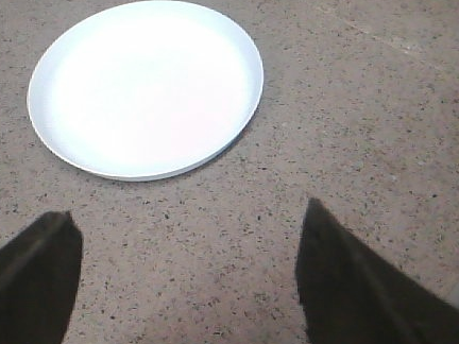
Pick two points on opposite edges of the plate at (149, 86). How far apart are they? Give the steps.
Physical size ~ 18.1 cm
Edge pixels: (29, 90), (261, 90)
Size in the image = 261 - 29 = 232 px
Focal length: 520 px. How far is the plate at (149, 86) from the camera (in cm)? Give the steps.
Distance from the camera = focal length * physical size / size in the image = 520 * 18.1 / 232 = 40.6 cm
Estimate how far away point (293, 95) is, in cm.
40.5
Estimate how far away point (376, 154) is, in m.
0.364
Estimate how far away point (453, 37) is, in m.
0.424
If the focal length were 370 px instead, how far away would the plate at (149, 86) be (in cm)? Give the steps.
Distance from the camera = focal length * physical size / size in the image = 370 * 18.1 / 232 = 28.9 cm
